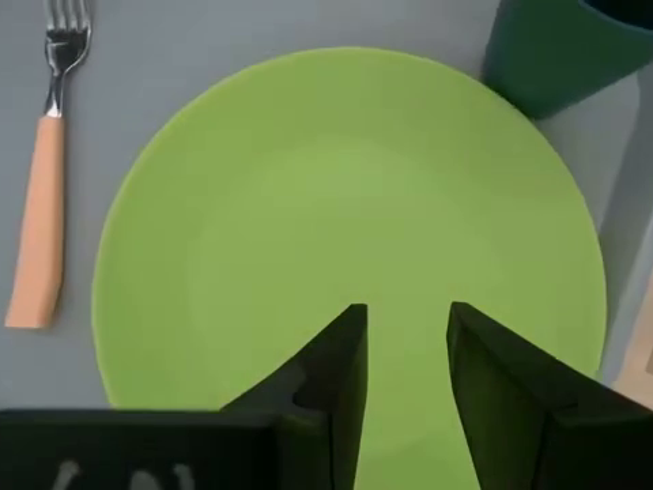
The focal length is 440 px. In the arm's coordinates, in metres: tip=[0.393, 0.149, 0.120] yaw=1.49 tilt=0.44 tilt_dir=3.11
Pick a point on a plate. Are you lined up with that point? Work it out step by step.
Plate: at (348, 204)
Going straight down, the gripper lands at: (390, 302)
Offset right in the picture ≈ -0.020 m
Offset up in the picture ≈ 0.050 m
Picture right, in the arm's axes = (cos(yaw), sin(yaw)) = (cos(1.49), sin(1.49)) = (0.081, 0.997)
Picture up, in the arm's axes = (-sin(yaw), cos(yaw)) = (-0.997, 0.081)
Move = offset right × picture right + offset up × picture up = -0.020 × (0.081, 0.997) + 0.050 × (-0.997, 0.081) = (-0.051, -0.016) m
New position = tip + move = (0.393, 0.149) + (-0.051, -0.016) = (0.342, 0.133) m
Distance to move = √((-0.051)² + (-0.016)²) = 0.053 m
Lined up (within 0.02 m)? 0.053 ≥ 0.02, so no
